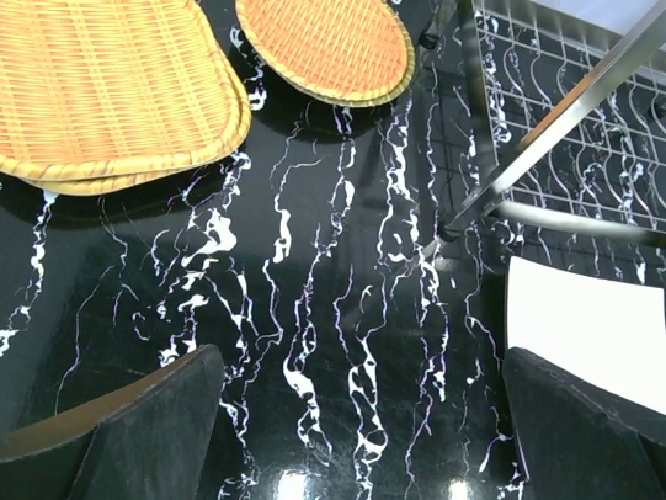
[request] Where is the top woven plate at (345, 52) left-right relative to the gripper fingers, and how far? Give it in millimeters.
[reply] Around 30 mm to the left.
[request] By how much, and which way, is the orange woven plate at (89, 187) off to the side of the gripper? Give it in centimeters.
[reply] About 20.8 cm to the left.
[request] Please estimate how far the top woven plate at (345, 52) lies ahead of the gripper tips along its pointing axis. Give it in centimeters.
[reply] About 43.2 cm.
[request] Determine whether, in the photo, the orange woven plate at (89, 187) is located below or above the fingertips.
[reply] In the photo, the orange woven plate at (89, 187) is above the fingertips.
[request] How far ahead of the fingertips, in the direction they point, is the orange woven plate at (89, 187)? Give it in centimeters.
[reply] About 20.5 cm along the axis.
